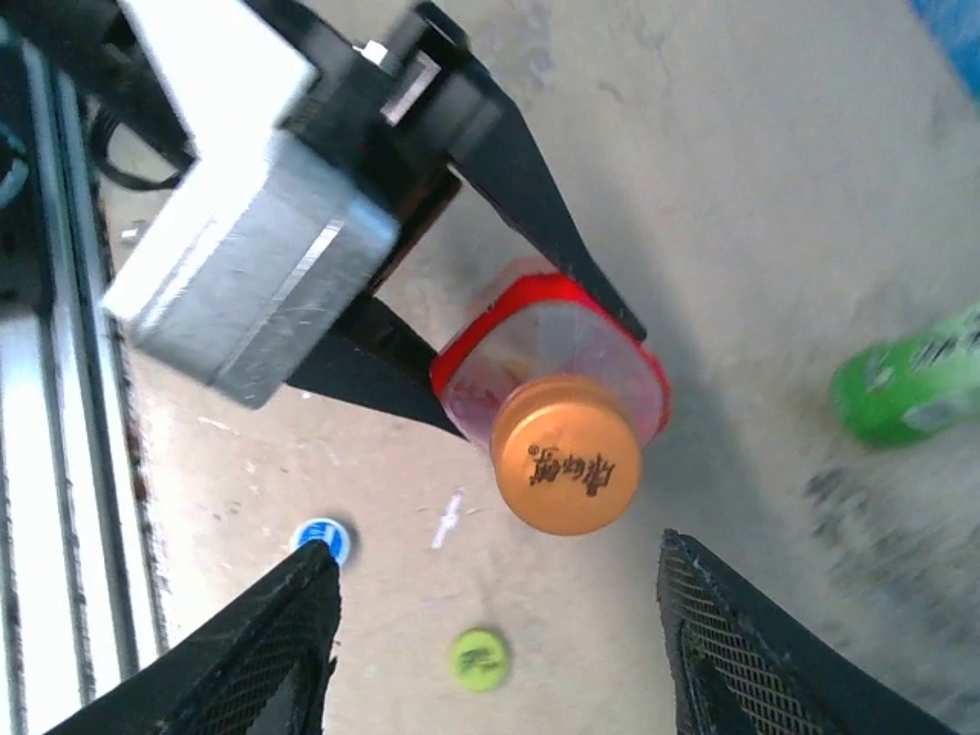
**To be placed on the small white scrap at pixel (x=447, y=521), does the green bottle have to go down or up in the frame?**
down

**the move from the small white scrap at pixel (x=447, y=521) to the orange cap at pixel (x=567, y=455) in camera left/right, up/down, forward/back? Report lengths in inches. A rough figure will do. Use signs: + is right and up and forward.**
[2, 3, -9]

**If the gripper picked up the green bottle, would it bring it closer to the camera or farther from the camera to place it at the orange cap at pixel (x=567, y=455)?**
closer

